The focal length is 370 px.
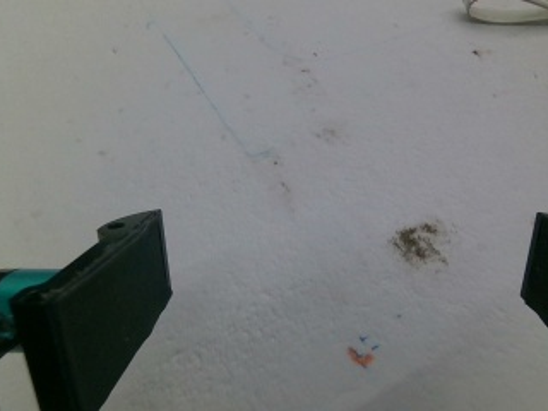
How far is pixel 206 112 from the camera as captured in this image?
209 mm

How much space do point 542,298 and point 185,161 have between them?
0.514 ft

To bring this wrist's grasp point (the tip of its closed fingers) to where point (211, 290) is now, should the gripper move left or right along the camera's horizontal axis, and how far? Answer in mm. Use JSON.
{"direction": "left", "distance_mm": 44}

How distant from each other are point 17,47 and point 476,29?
1.012 ft

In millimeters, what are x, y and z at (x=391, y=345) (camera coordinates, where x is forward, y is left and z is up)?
(132, -43, -51)

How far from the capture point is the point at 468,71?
0.22 meters

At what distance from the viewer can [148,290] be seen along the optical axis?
0.281ft

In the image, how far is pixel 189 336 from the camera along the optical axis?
0.456 feet

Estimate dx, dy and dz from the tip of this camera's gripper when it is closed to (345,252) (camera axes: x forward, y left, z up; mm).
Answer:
(43, -10, -12)

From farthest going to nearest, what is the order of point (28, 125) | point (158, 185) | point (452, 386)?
point (28, 125) → point (158, 185) → point (452, 386)

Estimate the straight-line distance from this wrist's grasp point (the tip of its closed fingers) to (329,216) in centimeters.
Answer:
5.4

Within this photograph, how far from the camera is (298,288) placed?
0.15 metres

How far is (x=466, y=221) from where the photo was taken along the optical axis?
0.527ft

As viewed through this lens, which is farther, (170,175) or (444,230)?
(170,175)

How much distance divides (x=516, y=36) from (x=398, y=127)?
0.450 ft

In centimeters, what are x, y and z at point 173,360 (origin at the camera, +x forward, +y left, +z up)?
(13.4, 3.5, -5.5)

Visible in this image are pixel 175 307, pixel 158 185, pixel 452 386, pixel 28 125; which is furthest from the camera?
pixel 28 125

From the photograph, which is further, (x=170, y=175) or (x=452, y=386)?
(x=170, y=175)

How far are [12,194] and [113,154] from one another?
46 mm

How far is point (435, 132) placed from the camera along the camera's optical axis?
0.636ft

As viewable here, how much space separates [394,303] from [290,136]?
10.1 cm

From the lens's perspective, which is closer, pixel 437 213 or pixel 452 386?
pixel 452 386

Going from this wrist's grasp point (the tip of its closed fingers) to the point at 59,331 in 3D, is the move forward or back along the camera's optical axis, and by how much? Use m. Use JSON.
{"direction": "back", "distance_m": 0.053}

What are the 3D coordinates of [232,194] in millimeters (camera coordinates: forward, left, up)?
(176, 19, 5)

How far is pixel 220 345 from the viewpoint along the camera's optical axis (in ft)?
0.45

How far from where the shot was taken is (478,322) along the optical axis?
135 millimetres

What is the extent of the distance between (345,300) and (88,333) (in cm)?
9.9
